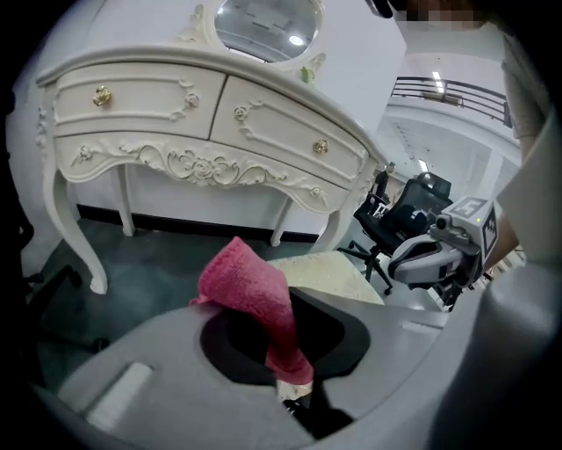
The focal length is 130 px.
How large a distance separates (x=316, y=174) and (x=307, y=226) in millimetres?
831

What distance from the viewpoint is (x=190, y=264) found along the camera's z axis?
2.018 feet

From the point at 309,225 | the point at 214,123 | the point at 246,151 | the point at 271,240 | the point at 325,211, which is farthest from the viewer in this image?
the point at 309,225

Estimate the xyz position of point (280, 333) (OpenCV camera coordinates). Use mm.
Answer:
(1, 73, 70)

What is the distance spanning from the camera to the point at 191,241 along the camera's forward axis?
0.72 m

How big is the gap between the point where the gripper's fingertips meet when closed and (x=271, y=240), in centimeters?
85.2

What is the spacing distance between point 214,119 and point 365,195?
482 millimetres

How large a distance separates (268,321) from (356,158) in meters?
0.38

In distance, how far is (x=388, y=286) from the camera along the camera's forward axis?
1040 mm

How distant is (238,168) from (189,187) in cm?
54.5

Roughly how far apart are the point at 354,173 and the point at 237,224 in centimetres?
72.1

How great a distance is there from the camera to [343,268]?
0.34 metres

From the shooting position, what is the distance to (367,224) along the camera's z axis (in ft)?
3.13

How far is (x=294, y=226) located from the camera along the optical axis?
103.8cm

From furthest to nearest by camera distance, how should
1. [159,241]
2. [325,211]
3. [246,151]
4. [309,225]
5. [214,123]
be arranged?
[309,225]
[159,241]
[325,211]
[246,151]
[214,123]

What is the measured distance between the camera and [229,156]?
22.3 centimetres

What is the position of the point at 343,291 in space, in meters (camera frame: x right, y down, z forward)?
(0.152, 0.167, 0.274)

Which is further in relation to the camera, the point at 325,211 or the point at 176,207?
the point at 176,207

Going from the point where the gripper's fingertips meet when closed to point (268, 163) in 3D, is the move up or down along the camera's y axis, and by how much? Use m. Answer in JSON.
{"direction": "up", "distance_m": 0.169}

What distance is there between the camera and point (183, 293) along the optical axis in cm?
48.8

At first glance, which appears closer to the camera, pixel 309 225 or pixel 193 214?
pixel 193 214

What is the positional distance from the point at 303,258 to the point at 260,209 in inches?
22.12

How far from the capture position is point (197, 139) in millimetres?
186

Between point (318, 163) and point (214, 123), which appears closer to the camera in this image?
point (214, 123)

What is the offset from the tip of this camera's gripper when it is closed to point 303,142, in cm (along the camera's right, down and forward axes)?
(4.0, -21.2, 13.3)

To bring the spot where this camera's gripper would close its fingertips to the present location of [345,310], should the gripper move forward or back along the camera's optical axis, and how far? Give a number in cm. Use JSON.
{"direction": "back", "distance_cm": 5.3}

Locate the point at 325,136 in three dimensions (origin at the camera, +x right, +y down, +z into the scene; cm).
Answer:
(9.6, -17.7, 24.2)
